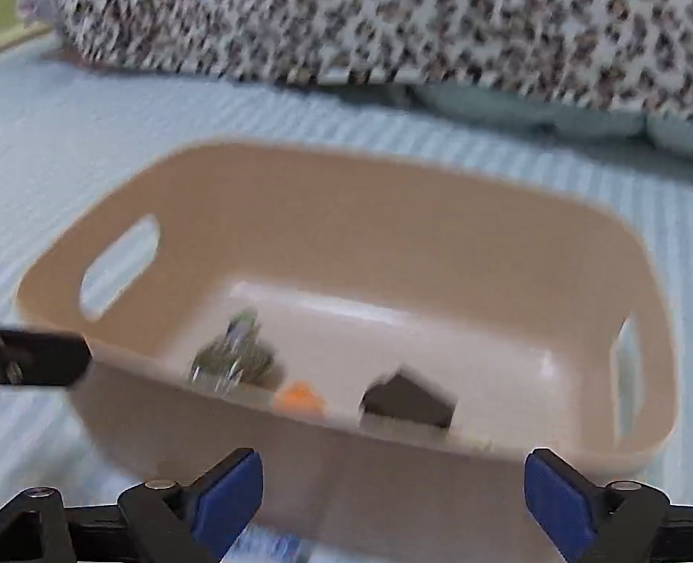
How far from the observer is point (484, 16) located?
21.85 inches

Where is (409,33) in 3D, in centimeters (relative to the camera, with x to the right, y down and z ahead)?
(6.7, -28.9, 60.4)

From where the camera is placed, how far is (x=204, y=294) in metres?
0.390

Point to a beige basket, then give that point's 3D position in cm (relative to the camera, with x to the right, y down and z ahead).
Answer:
(554, 226), at (12.2, -3.4, 31.4)

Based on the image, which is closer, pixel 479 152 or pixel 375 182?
pixel 375 182

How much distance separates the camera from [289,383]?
33.1cm

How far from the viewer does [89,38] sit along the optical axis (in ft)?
2.523

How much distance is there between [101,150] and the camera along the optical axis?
1.910 ft

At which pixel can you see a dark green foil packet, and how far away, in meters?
[234,360], 0.319 meters

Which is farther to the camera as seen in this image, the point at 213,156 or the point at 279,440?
the point at 213,156

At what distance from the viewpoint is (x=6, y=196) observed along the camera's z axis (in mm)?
507

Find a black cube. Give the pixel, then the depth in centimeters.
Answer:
(409, 401), 28.5 centimeters

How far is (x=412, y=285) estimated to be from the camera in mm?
365

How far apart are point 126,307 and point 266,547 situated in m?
0.167

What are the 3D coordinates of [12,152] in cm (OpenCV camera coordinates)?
(-41.5, -16.6, 59.1)

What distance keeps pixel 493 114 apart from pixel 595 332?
0.403m

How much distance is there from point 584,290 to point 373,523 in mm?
192

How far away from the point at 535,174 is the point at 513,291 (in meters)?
0.254

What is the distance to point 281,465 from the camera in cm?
19.8

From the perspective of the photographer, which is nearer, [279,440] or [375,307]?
[279,440]
